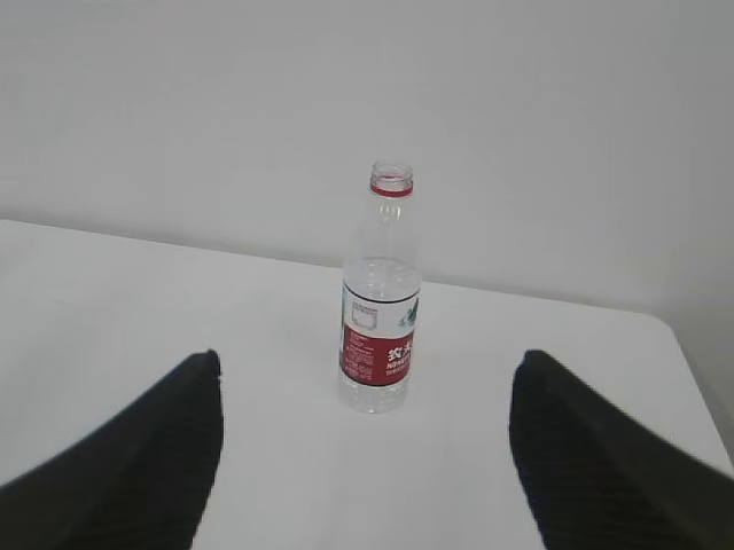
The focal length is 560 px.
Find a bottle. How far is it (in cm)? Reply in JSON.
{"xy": [381, 272], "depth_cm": 41.9}
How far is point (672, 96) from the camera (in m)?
0.545
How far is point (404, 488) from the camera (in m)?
0.428
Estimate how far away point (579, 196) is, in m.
0.611
